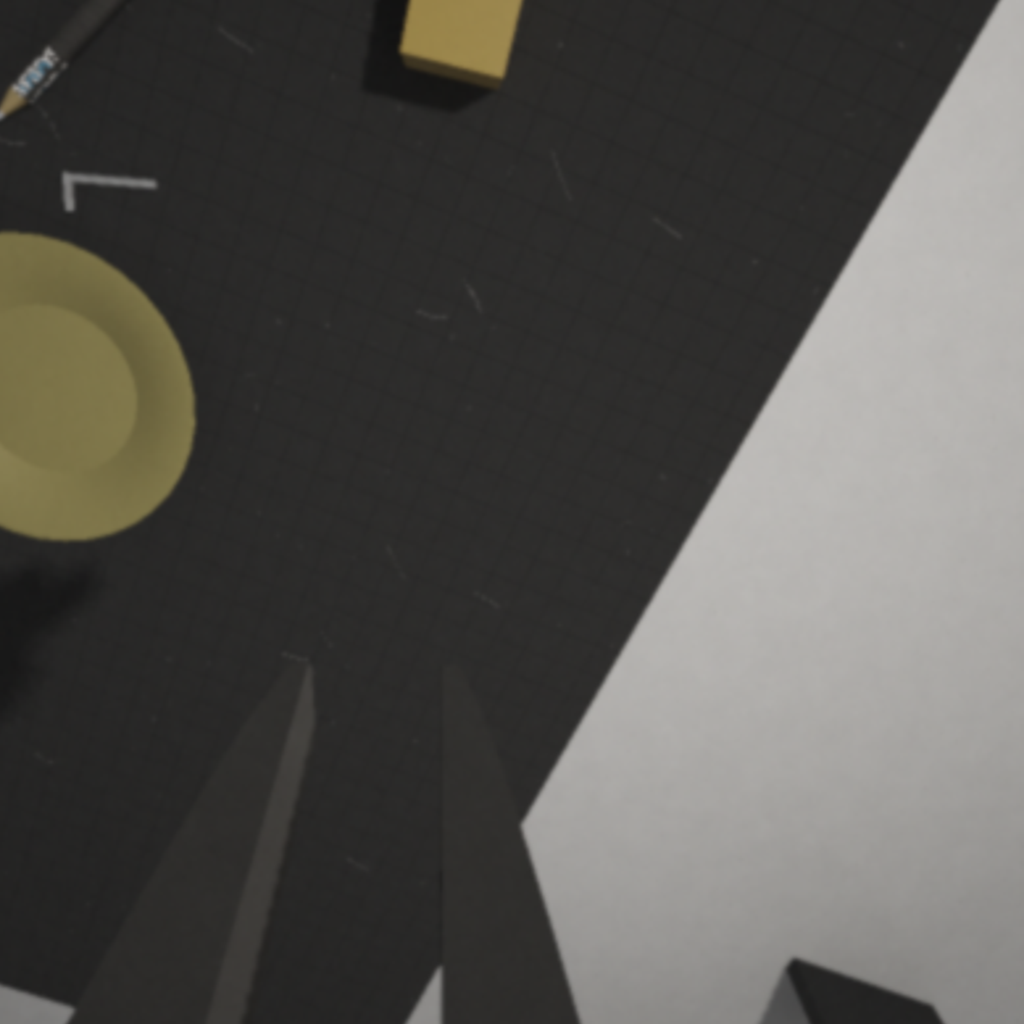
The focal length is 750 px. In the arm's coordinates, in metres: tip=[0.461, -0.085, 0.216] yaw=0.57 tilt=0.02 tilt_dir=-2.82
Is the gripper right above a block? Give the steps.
Block: at (464, 1)
Going straight down, the gripper lands at: (430, 364)
Offset right in the image ≈ 0.015 m
Offset up in the image ≈ 0.160 m
Image right, in the arm's axes = (cos(yaw), sin(yaw)) = (cos(0.57), sin(0.57)) = (0.842, 0.540)
Image up, in the arm's axes = (-sin(yaw), cos(yaw)) = (-0.540, 0.842)
Move = offset right × image right + offset up × image up = 0.015 × (0.842, 0.540) + 0.160 × (-0.540, 0.842) = (-0.074, 0.143) m
New position = tip + move = (0.461, -0.085) + (-0.074, 0.143) = (0.387, 0.058) m
Distance to move = √((-0.074)² + 0.143²) = 0.161 m
Lined up (within 0.02 m)? 0.161 ≥ 0.02, so no
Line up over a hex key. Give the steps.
Hex key: at (101, 180)
Going straight down, the gripper lands at: (430, 364)
Offset right in the image ≈ -0.164 m
Offset up in the image ≈ 0.092 m
Image right, in the arm's axes = (cos(yaw), sin(yaw)) = (cos(0.57), sin(0.57)) = (0.842, 0.540)
Image up, in the arm's axes = (-sin(yaw), cos(yaw)) = (-0.540, 0.842)
Move = offset right × image right + offset up × image up = -0.164 × (0.842, 0.540) + 0.092 × (-0.540, 0.842) = (-0.188, -0.011) m
New position = tip + move = (0.461, -0.085) + (-0.188, -0.011) = (0.273, -0.096) m
Distance to move = √((-0.188)² + (-0.011)²) = 0.188 m
Lined up to begin with (within 0.02 m)? 0.188 ≥ 0.02, so no
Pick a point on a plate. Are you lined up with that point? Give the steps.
Plate: at (38, 385)
Going straight down, the gripper lands at: (430, 364)
Offset right in the image ≈ -0.216 m
Offset up in the image ≈ -0.012 m
Image right, in the arm's axes = (cos(yaw), sin(yaw)) = (cos(0.57), sin(0.57)) = (0.842, 0.540)
Image up, in the arm's axes = (-sin(yaw), cos(yaw)) = (-0.540, 0.842)
Move = offset right × image right + offset up × image up = -0.216 × (0.842, 0.540) + (-0.012) × (-0.540, 0.842) = (-0.175, -0.127) m
New position = tip + move = (0.461, -0.085) + (-0.175, -0.127) = (0.286, -0.212) m
Distance to move = √((-0.175)² + (-0.127)²) = 0.216 m
Lined up (within 0.02 m)? 0.216 ≥ 0.02, so no
